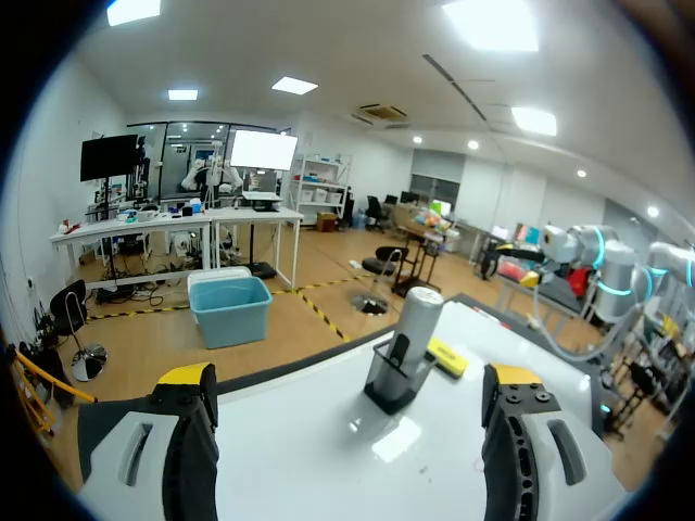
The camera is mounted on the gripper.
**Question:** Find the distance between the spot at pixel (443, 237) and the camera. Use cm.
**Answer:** 213.0 centimeters from the camera.

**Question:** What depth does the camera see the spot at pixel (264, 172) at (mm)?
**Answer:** That's 2008 millimeters.

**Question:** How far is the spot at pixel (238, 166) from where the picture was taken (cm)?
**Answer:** 184.1 centimeters or so.

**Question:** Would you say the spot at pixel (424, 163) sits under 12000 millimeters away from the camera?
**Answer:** Yes.

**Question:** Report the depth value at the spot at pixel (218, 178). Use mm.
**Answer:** Approximately 2310 millimeters.

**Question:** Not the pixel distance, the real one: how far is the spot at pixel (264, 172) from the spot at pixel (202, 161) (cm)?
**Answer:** I get 96.3 centimeters.

